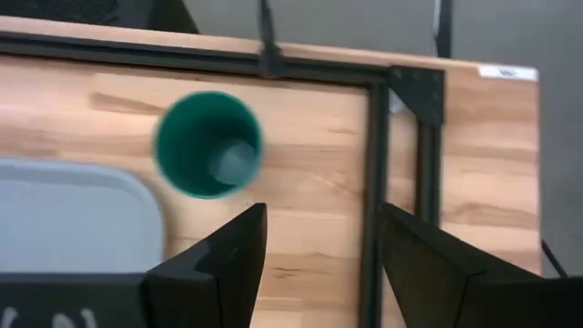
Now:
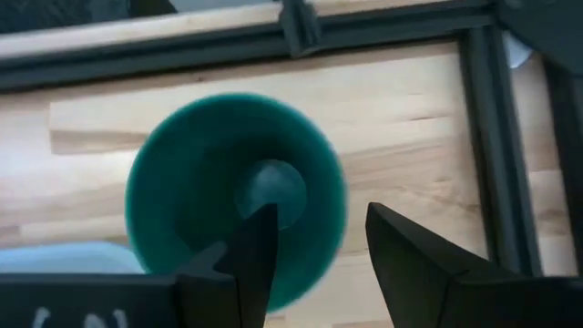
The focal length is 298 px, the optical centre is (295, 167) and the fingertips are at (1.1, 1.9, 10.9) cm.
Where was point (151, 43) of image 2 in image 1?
[173, 50]
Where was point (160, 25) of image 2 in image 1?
[182, 39]
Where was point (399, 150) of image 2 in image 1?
[320, 149]
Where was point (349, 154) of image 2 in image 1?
[290, 145]
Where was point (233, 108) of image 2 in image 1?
[218, 102]
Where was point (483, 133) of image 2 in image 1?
[369, 147]
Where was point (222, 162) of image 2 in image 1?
[205, 132]
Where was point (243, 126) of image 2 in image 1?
[221, 111]
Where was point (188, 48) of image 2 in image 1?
[195, 57]
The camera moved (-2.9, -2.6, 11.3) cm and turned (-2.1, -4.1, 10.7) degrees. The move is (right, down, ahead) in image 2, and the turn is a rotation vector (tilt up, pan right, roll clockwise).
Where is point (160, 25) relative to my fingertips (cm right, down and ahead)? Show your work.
Same point in image 1: (182, 39)
Lens distortion: small
Corrected for the turn = (182, 39) rotated by (2.1, 4.1, -10.7) degrees = (182, 51)
Disparity in y = 51 - 25 = 26 px
Pixels from centre = 51 - 167 = -116 px
Depth = (focal length * move down - pixels from centre * move ahead) / disparity = (298 * (-2.6) - (-116) * 11.3) / 26 = (-774.8 - (-1310.8)) / 26 = 536 / 26 = 20.6 cm
Right of the camera = (x - centre x) * depth / focal length = (160 - 295) * 20.6 / 298 = -9.3 cm
Down from the camera = (y - centre y) * depth / focal length = (25 - 167) * 20.6 / 298 = -9.8 cm
From the fingertips = (right, down, depth) - fingertips = (-9.3, -9.8, 20.6) - (1.1, 1.9, 10.9) = (-10.4, -11.7, 9.7) cm
Between the fingers? no
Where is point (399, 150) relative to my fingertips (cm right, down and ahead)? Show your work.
Same point in image 1: (320, 149)
Lens distortion: small
Corrected for the turn = (320, 149) rotated by (2.1, 4.1, -10.7) degrees = (337, 131)
Disparity in x = 337 - 399 = -62 px
Pixels from centre = 337 - 295 = 42 px
Depth = (focal length * move right - pixels from centre * move ahead) / disparity = (298 * (-2.9) - 42 * 11.3) / (-62) = (-864.2 - 474.6) / (-62) = -1338.8 / (-62) = 21.6 cm
Right of the camera = (x - centre x) * depth / focal length = (399 - 295) * 21.6 / 298 = 7.5 cm
Down from the camera = (y - centre y) * depth / focal length = (150 - 167) * 21.6 / 298 = -1.2 cm
From the fingertips = (right, down, depth) - fingertips = (7.5, -1.2, 21.6) - (1.1, 1.9, 10.9) = (6.4, -3.1, 10.7) cm
Between the fingers? no
